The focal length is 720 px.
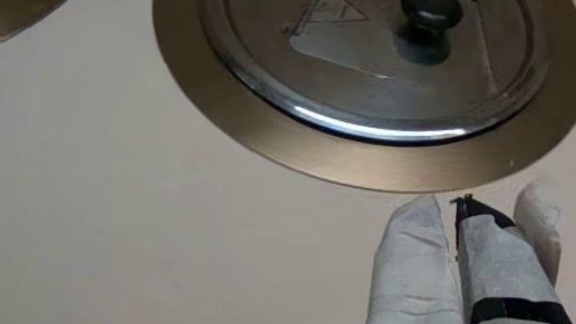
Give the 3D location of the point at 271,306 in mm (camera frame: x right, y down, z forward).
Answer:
(-8, 74, 368)

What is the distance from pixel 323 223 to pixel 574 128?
185 millimetres

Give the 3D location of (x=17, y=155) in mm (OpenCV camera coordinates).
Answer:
(-143, -2, 415)

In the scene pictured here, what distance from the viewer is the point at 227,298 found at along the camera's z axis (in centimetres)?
37.0

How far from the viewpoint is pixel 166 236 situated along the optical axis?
1.279 feet

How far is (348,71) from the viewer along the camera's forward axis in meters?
0.47

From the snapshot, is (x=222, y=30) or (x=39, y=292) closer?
(x=39, y=292)

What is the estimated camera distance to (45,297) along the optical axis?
1.195 feet

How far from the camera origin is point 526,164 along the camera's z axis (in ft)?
1.43

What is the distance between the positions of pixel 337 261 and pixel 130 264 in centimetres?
10.6

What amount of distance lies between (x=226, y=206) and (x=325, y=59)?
12.7 centimetres

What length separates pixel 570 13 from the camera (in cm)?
52.3

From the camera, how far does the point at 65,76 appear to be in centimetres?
45.5

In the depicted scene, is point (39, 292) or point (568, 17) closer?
point (39, 292)

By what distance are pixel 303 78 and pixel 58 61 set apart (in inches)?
5.69

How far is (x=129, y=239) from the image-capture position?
38.8 cm

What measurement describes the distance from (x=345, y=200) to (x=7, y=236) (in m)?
0.18

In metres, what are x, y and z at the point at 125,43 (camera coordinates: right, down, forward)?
(-0.097, -0.071, 0.475)

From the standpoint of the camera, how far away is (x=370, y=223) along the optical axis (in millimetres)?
404

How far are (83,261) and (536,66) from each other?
311mm
